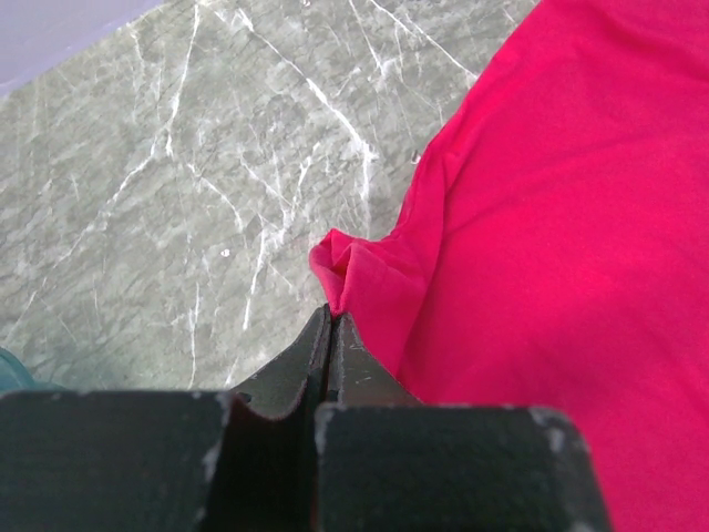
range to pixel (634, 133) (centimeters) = 33.7
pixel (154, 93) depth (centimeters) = 40.8
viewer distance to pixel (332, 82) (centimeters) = 38.7
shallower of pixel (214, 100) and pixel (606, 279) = pixel (606, 279)
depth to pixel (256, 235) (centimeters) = 36.2
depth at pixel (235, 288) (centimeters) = 35.4
